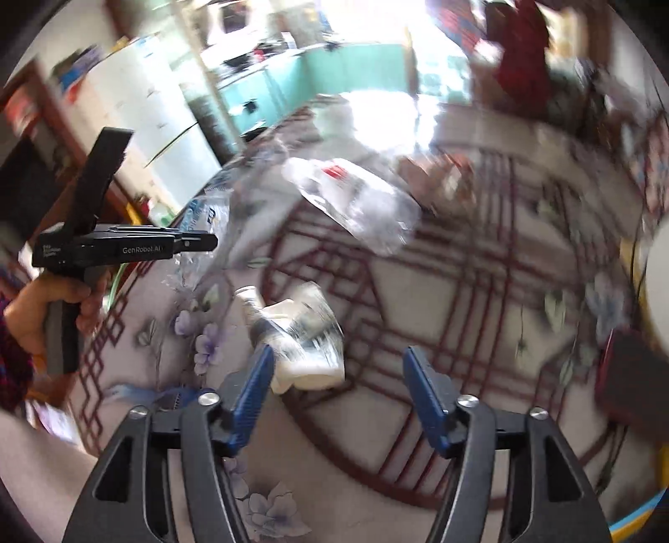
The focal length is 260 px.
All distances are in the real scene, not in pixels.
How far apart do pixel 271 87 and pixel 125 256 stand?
93.54 inches

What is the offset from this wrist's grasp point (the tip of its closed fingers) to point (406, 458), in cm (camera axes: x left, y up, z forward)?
(-4.5, -7.9, 0.6)

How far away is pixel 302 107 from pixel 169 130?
133.9 centimetres

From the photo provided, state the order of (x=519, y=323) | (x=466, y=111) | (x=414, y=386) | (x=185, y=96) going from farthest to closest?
(x=185, y=96) → (x=466, y=111) → (x=519, y=323) → (x=414, y=386)

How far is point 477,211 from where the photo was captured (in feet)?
0.762

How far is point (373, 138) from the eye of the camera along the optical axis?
1.156 feet

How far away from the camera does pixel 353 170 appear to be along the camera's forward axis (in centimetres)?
20.5

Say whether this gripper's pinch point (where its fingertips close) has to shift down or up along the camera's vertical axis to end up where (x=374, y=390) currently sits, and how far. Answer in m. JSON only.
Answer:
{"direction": "down", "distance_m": 0.038}

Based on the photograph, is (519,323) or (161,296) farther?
(161,296)

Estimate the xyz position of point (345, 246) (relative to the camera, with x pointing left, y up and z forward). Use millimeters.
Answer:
(-10, 34, 241)

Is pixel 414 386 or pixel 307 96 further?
pixel 307 96

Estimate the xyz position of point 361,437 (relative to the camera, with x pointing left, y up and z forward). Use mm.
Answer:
(-17, -104, 150)

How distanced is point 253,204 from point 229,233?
51mm

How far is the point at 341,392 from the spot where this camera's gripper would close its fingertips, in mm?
58

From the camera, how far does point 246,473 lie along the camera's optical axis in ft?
0.477

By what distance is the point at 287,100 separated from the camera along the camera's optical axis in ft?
6.479

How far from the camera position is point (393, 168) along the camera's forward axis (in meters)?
0.296

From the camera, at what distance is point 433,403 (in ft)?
0.246

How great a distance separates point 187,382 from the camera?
7.71 inches

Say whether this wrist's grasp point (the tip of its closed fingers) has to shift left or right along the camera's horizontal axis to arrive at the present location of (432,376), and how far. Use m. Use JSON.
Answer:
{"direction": "right", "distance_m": 0.036}

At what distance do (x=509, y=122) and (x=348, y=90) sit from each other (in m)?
2.431

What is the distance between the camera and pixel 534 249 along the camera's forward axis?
0.194 metres

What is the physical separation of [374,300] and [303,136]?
349mm

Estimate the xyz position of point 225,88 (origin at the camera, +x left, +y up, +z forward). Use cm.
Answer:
(83.1, 147.1, 141.0)

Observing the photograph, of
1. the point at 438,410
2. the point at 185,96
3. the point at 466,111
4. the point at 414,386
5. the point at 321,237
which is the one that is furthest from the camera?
the point at 185,96

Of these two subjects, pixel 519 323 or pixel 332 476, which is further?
pixel 519 323

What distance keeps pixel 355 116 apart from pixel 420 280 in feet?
1.249
